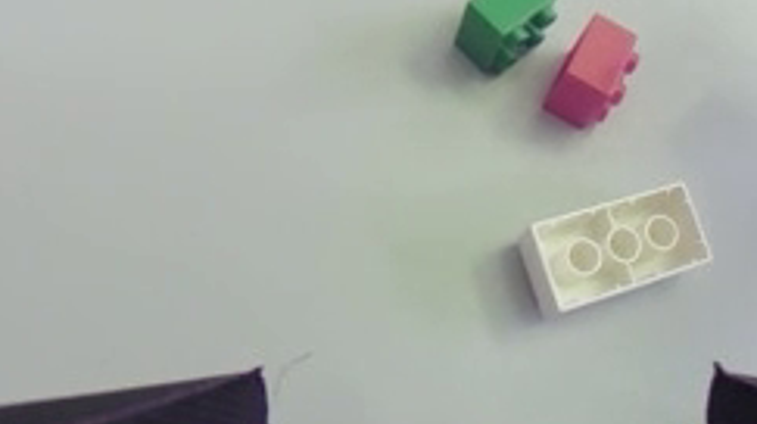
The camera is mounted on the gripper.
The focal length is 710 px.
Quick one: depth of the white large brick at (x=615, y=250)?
About 25.5 cm.
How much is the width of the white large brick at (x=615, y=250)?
About 3.3 cm.
